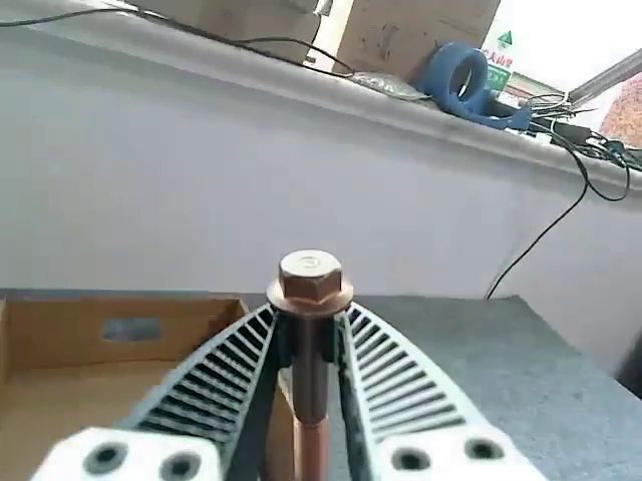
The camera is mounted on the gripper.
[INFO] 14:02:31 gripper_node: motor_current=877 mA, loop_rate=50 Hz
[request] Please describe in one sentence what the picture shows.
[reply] A gripper with ribbed fingers holds a copper-coloured hex-headed bolt upright above a grey surface, with a cardboard box to the left and a pale wall topped by a cluttered ledge behind.
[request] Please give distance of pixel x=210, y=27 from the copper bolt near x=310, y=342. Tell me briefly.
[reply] Roughly 14.0 in.
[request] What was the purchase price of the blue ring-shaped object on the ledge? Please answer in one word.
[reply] Unknown
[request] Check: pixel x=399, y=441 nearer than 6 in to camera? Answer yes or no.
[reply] Yes.
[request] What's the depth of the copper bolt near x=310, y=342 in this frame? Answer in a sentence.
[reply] The camera is 4.4 in from the copper bolt near x=310, y=342.
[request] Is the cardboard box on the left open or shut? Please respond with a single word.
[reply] Open
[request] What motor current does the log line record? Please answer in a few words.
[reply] 877 mA
